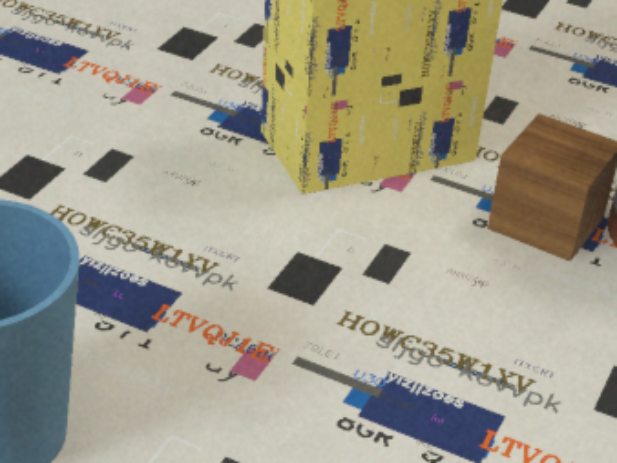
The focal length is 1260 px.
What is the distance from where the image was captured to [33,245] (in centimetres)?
46.5

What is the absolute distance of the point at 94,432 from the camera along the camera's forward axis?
1.617 feet

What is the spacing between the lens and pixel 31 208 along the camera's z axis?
18.10 inches

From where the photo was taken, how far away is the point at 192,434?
0.495m

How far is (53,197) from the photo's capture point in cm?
61.1

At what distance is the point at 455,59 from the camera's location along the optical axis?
0.608 meters

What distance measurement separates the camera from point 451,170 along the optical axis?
64.7 cm

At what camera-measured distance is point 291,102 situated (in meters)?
0.611
